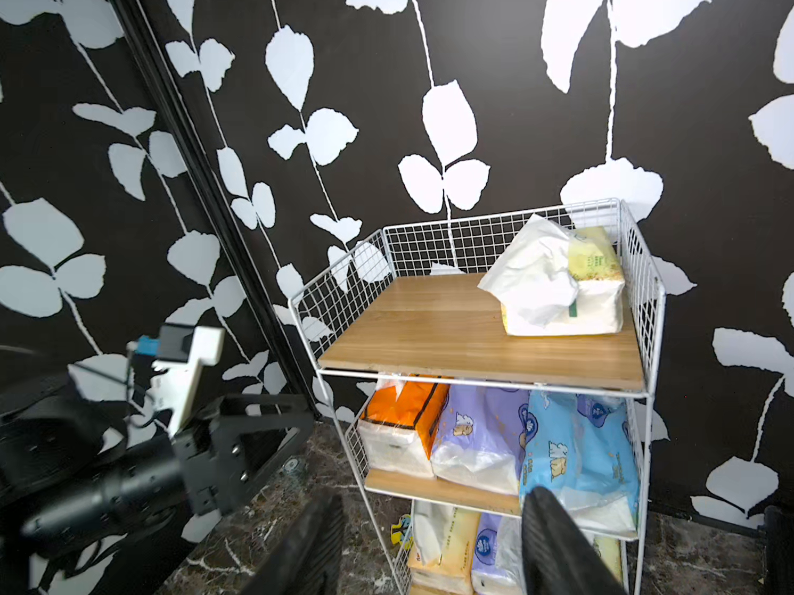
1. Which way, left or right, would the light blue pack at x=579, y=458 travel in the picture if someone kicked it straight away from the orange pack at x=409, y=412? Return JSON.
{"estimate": "right"}
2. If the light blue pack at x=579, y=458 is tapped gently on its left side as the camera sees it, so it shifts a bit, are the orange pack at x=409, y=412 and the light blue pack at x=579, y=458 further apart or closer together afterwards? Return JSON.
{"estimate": "further apart"}
